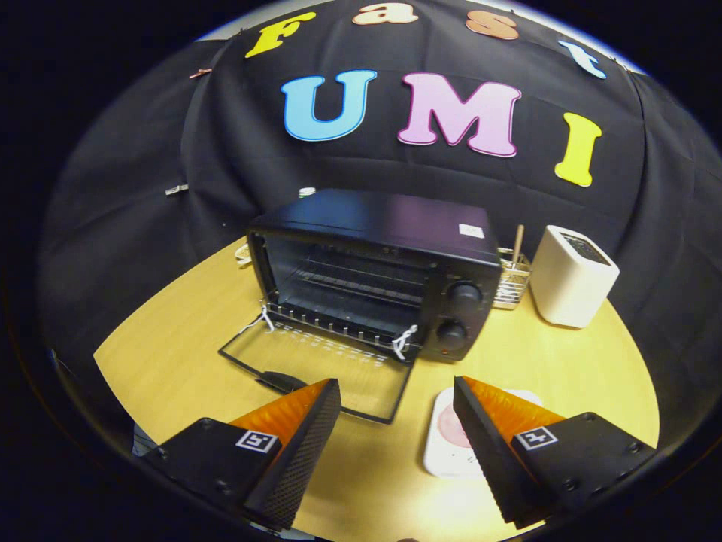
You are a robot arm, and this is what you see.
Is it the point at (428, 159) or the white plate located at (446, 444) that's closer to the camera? The white plate located at (446, 444)
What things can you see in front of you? Toaster oven, white toaster-like appliance, metal basket, white plate, table, cloth backdrop, cut-out letters
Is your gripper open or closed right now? My gripper is open, with a wide gap between its two fingers.
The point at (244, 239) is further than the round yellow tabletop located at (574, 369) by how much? Approximately 497 millimetres
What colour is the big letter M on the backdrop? The big letter M is pink.
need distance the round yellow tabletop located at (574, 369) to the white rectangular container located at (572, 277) Approximately 183 millimetres
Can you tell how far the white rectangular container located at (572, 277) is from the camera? Approximately 306 millimetres
